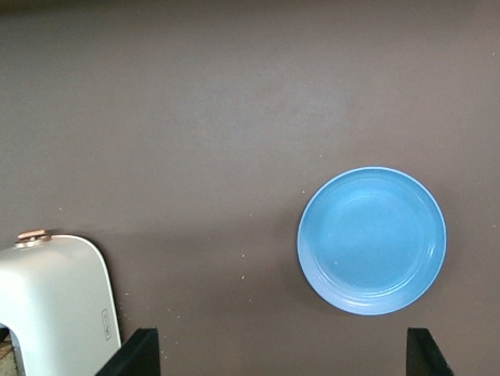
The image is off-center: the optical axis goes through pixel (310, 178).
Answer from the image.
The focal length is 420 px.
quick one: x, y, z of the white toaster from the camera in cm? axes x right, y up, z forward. [-26.9, -11.3, 41.9]
